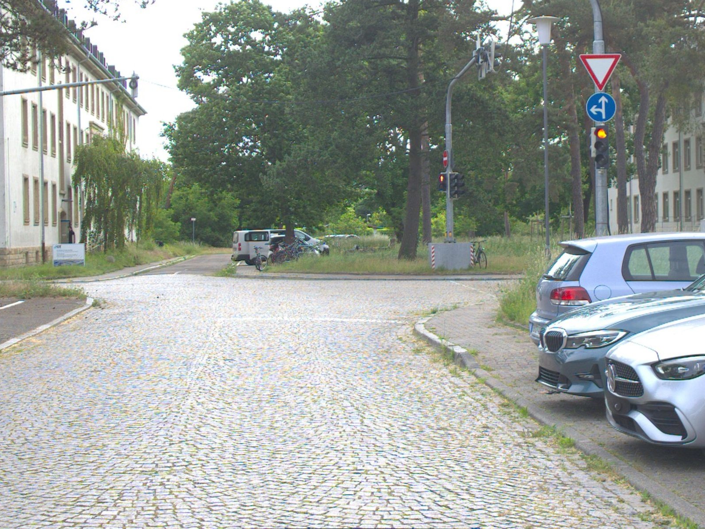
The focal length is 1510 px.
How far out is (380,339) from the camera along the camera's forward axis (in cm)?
2258

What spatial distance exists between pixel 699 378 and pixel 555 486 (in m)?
1.22

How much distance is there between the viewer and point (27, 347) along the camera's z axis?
2254cm

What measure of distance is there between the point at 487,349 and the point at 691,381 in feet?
28.8

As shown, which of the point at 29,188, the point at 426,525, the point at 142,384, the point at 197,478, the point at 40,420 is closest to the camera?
the point at 426,525

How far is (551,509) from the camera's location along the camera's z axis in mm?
8522

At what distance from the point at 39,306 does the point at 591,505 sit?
81.3 feet

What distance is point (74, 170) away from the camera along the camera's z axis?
3089 inches

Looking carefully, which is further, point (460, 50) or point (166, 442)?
point (460, 50)

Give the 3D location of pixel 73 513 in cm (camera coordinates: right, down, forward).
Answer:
(-151, 134, 816)

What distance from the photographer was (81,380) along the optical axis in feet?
53.0

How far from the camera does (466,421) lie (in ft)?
41.5

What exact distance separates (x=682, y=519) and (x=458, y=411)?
515cm

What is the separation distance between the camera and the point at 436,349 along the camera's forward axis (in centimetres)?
2003

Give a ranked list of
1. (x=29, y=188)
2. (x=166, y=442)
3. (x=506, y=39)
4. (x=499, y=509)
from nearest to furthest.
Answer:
(x=499, y=509), (x=166, y=442), (x=506, y=39), (x=29, y=188)

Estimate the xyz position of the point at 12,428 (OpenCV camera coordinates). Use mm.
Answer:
(-2721, 1300, 12066)

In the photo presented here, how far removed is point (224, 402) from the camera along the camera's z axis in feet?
44.7

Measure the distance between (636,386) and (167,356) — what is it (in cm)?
1002

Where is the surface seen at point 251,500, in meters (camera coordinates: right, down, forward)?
(-0.57, 1.33, 8.58)

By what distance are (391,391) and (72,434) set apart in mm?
4150

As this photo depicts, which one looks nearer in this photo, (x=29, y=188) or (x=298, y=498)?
(x=298, y=498)

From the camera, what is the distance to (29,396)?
14.6 meters

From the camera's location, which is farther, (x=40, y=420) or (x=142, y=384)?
(x=142, y=384)
